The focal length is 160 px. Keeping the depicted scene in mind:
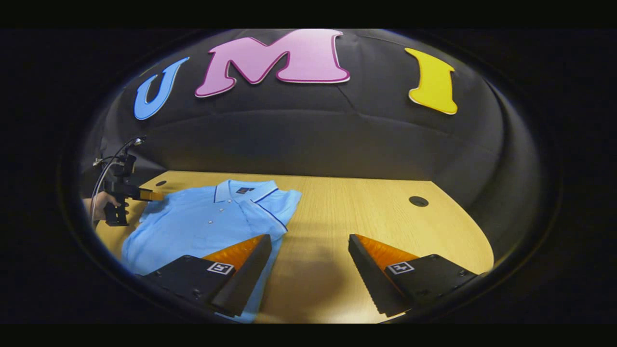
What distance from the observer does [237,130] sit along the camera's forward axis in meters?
0.383

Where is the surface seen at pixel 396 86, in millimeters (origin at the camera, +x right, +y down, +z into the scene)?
(218, -257, 274)

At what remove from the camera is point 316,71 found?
26.9 centimetres

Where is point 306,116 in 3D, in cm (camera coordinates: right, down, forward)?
(-0.8, -17.0, 35.4)

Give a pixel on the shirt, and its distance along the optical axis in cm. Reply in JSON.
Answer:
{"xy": [202, 221], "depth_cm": 25.1}

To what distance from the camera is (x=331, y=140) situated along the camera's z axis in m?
0.399

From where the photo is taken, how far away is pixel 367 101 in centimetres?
31.4

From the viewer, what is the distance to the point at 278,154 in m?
0.440

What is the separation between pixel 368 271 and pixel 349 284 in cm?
11.1

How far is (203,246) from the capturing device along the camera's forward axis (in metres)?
0.191

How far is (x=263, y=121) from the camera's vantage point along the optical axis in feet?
1.199

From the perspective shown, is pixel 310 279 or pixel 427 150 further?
pixel 427 150

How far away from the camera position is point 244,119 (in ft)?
1.180

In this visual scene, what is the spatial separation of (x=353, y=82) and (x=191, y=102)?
0.463m

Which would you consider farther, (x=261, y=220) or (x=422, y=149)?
(x=422, y=149)

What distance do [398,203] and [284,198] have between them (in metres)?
0.296

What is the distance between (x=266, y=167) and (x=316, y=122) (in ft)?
0.743

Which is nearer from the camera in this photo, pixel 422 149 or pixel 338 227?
pixel 338 227
